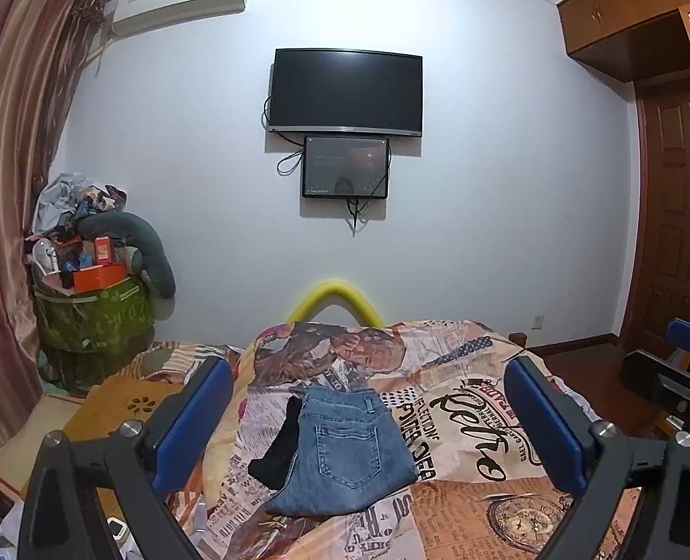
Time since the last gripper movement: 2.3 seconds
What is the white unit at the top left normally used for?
It looks like an air conditioner, which is used to cool or heat a room.
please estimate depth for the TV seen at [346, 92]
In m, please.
The TV seen at [346, 92] sits about 1.34 meters away.
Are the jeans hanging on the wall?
No, they're on the bed.
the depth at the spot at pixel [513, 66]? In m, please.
Looks like 1.41 meters.
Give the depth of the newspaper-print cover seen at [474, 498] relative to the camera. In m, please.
Depth: 0.38 meters.
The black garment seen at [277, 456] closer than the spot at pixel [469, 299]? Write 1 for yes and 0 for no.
1
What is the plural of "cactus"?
Cacti or cactuses.
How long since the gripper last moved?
The gripper last moved 2.3 seconds ago.
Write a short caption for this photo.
Folded blue jeans lie on a patterned bed between two robot grippers, facing wall-mounted screens.
